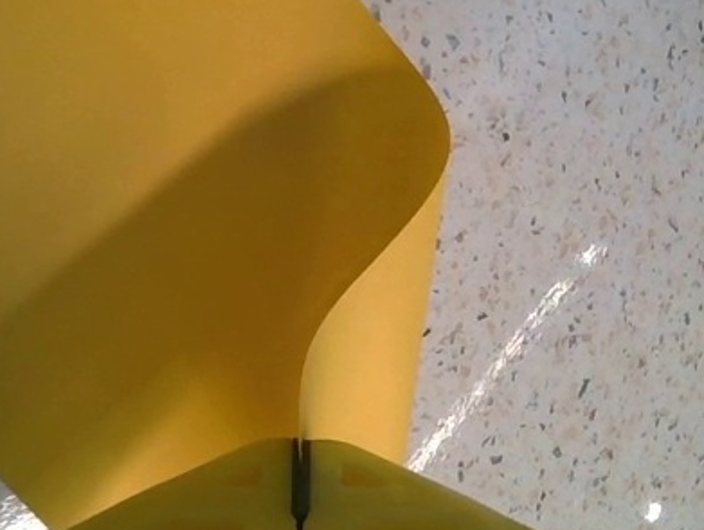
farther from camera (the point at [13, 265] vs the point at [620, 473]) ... the point at [620, 473]
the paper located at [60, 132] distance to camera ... 101 millimeters
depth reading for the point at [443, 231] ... 152 millimeters
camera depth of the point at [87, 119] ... 103 millimeters
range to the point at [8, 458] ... 103 millimeters
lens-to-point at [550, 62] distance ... 165 millimeters
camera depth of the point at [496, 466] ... 173 millimeters
